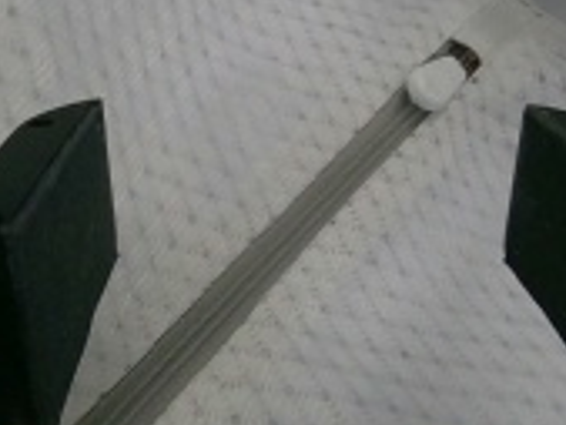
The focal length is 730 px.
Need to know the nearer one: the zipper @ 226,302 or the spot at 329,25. zipper @ 226,302
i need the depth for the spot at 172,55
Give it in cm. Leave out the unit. 16.3
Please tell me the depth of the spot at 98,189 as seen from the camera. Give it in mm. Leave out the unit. 105
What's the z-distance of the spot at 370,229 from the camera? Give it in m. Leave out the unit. 0.164
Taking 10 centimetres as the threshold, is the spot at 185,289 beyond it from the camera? Yes
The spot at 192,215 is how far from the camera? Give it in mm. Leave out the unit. 153
